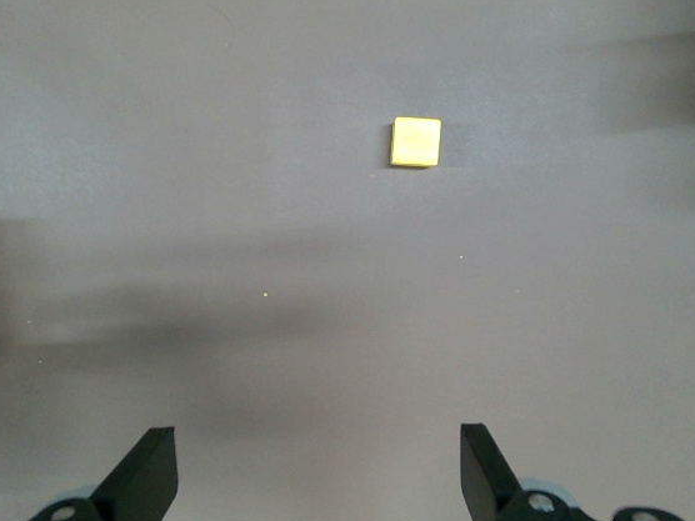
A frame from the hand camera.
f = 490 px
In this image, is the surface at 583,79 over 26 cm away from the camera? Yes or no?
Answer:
yes
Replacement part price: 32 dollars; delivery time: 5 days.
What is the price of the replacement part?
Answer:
The replacement part costs 32 dollars.
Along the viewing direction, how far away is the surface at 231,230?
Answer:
59.6 cm, roughly.
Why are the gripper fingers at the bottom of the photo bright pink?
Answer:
They aren't pink; they're black.
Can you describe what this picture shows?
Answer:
A small yellow block sits on a plain grey surface, with two black gripper fingers reaching in from the bottom edge.
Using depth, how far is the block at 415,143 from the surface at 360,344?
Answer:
Just about 25.6 cm.
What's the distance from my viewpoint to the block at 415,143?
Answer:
52.9 cm from the camera.
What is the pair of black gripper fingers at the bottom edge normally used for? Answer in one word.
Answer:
Grasping
